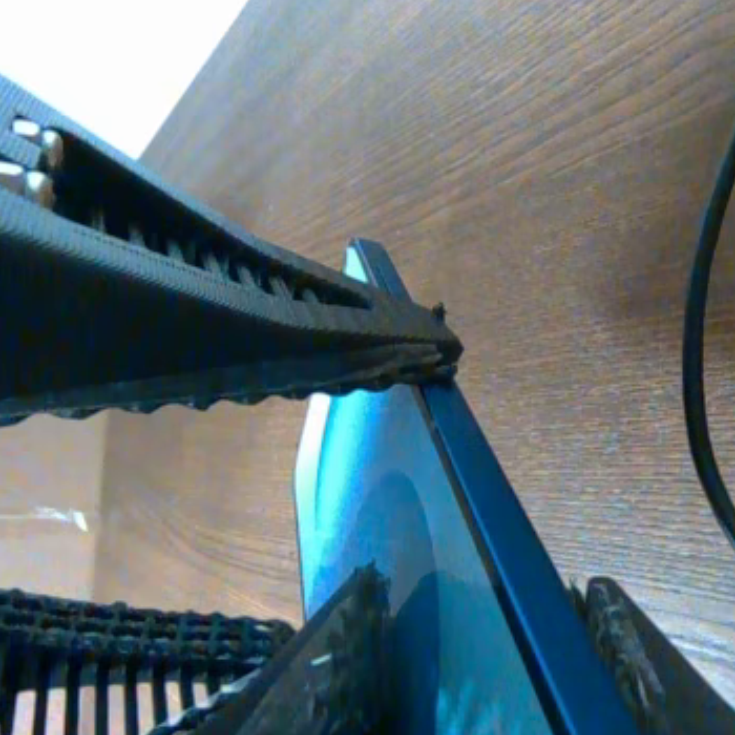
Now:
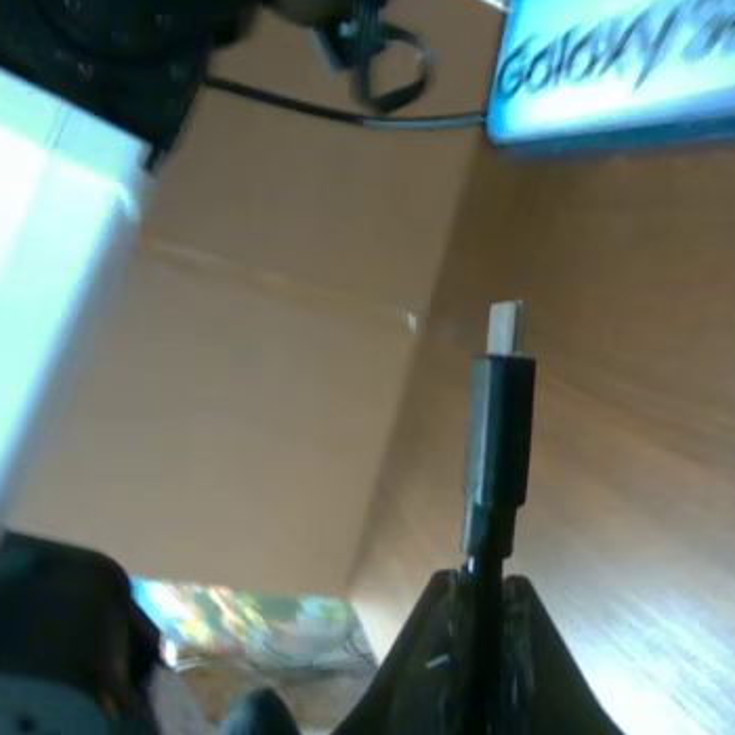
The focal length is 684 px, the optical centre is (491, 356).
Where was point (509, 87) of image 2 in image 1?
moved
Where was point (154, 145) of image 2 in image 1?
moved
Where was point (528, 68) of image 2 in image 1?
moved
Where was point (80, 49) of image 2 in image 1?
moved
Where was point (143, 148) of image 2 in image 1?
moved
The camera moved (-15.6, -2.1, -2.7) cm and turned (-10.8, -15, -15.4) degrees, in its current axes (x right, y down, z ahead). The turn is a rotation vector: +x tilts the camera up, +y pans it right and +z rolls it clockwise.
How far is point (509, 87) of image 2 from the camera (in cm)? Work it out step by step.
In image 1: it moved, so can't triangulate
Depth ≈ 11.6 cm
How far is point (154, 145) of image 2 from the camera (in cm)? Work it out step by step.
In image 1: it moved, so can't triangulate
Depth ≈ 21.5 cm
